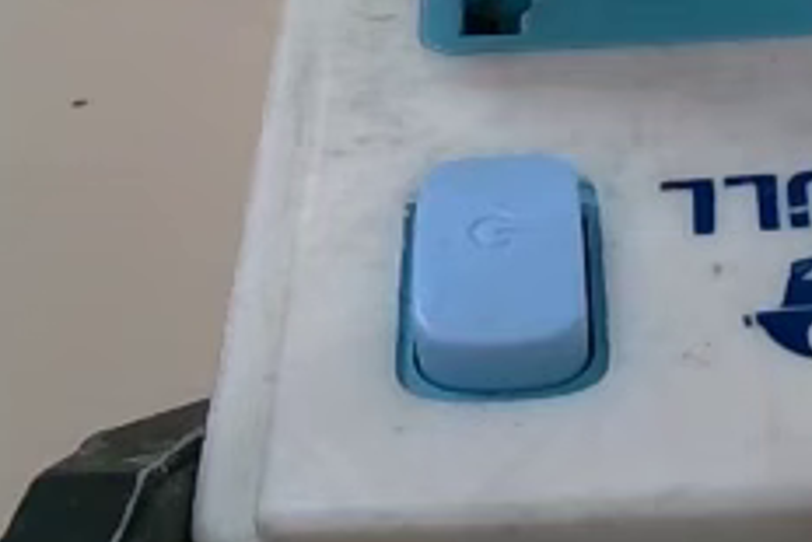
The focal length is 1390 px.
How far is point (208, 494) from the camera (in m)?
0.077
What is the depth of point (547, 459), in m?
0.077
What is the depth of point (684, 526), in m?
0.075
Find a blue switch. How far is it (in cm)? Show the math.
Position in the image: (495, 236)
Opposite edges: (407, 274), (586, 274)
Span in pixels = 586 - 407 = 179 px
Physical span ≈ 1.1 cm
Depth = focal length · physical span / span in pixels = 1390 · 1.1 / 179 = 8.5 cm
